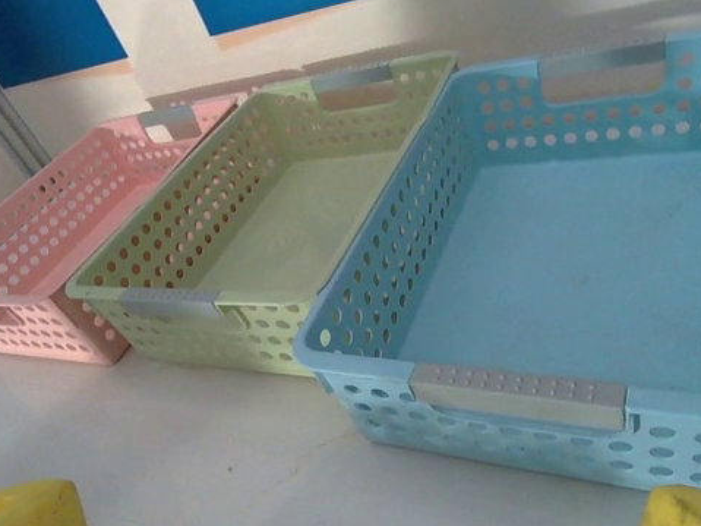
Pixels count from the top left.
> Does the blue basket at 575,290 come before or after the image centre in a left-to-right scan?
after
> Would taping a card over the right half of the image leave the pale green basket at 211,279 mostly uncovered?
yes
